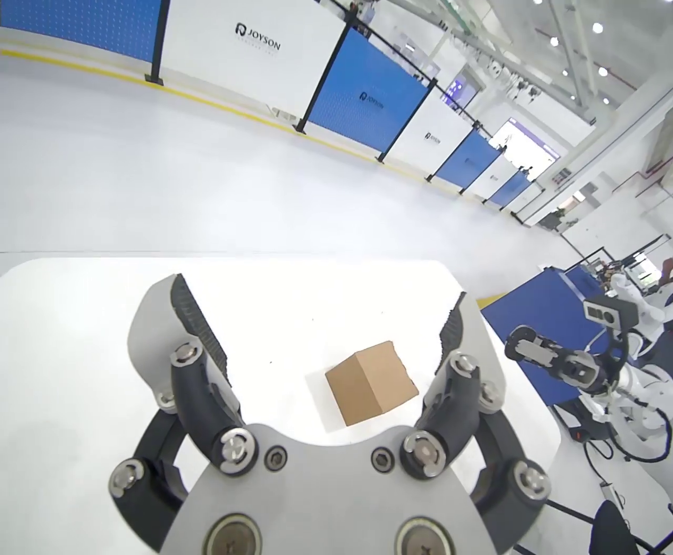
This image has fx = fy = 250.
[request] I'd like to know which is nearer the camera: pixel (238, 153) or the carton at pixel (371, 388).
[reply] The carton at pixel (371, 388).
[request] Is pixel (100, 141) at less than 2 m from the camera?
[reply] Yes.
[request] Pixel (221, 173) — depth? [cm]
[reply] 168.1 cm.
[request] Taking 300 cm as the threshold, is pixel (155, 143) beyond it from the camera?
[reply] No.
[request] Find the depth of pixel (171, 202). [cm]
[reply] 133.0 cm.
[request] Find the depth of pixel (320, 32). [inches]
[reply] 84.6 in.
